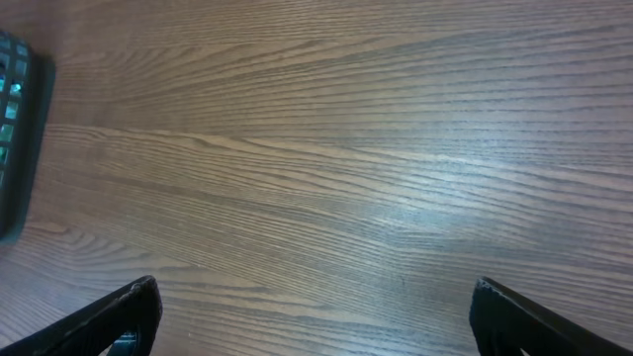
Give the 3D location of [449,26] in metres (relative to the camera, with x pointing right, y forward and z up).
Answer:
(0.133, 0.310, 0.146)

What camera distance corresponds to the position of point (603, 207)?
24.9cm

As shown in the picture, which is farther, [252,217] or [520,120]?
[252,217]

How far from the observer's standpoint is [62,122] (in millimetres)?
532

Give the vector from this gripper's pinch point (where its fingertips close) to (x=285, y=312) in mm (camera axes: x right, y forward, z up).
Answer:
(-30, 246, -111)

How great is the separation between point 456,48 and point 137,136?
423 millimetres

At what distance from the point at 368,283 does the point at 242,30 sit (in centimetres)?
33.8

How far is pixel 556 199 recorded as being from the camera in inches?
10.31

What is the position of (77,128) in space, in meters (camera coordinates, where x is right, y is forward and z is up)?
(-0.382, 0.515, 0.078)

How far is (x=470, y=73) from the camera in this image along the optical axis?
29.8 cm

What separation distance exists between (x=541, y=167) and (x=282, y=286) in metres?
0.270

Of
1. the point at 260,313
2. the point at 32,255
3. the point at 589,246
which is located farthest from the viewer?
the point at 32,255

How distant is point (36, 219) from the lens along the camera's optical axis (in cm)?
53.0

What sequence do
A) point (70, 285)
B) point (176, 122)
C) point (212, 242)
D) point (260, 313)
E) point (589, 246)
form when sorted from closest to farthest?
point (589, 246) < point (260, 313) < point (212, 242) < point (176, 122) < point (70, 285)

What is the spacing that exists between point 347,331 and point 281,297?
7.8 centimetres

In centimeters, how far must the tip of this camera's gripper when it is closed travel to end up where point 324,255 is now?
24.2

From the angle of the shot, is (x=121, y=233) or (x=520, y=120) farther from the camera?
(x=121, y=233)

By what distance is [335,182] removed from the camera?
1.104 ft

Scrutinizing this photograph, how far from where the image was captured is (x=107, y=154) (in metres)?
0.480

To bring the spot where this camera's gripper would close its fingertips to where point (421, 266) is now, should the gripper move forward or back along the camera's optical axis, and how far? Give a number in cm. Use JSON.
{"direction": "forward", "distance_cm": 20.0}

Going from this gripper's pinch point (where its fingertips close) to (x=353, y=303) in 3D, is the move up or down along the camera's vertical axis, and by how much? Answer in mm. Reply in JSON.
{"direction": "down", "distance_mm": 90}

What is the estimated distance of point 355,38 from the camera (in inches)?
13.66

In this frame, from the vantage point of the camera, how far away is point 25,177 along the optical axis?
1.732 ft

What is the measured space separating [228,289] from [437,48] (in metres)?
0.342

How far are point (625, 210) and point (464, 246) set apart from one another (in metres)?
0.119

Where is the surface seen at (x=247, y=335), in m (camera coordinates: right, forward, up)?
(-0.073, 0.355, -0.177)

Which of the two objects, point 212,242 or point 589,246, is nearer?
point 589,246
